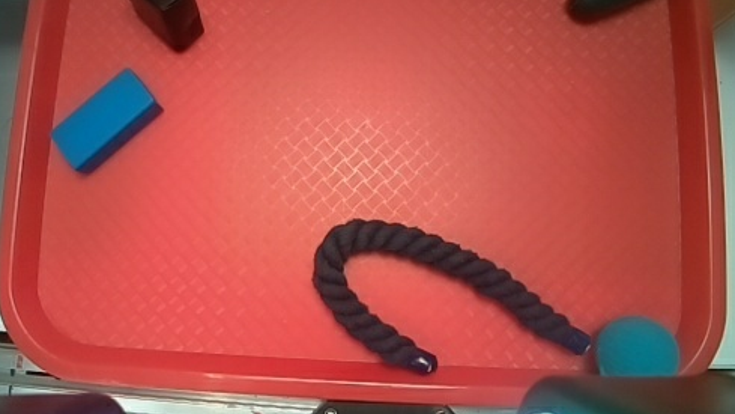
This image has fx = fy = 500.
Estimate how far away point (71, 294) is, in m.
0.300
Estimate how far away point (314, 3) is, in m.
0.316
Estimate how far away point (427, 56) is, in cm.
31.1
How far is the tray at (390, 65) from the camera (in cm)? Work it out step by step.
True span ≈ 43.3 cm
Edges: (13, 128), (719, 157)
Apparent span = √((719 - 13)² + (157 - 128)²) = 707 px
Depth = focal length · true span / apparent span = 500 · 43.3 / 707 = 30.6 cm
